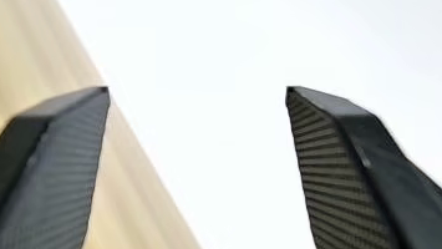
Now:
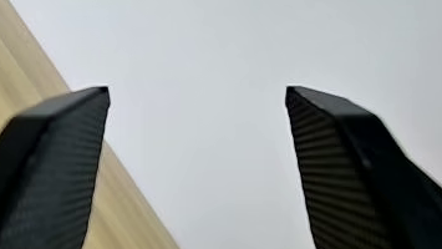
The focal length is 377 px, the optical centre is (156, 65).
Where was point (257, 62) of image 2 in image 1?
hidden
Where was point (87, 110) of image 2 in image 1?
on the gripper
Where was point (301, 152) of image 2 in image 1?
on the gripper
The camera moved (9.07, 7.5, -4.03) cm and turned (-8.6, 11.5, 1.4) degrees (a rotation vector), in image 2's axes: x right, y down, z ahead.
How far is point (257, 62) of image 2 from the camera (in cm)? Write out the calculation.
In image 1: hidden, so can't triangulate
Depth by eye ≈ 63.0 cm
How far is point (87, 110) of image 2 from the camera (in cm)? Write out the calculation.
In image 1: it moves with the camera, so can't triangulate
Depth by eye ≈ 8.4 cm
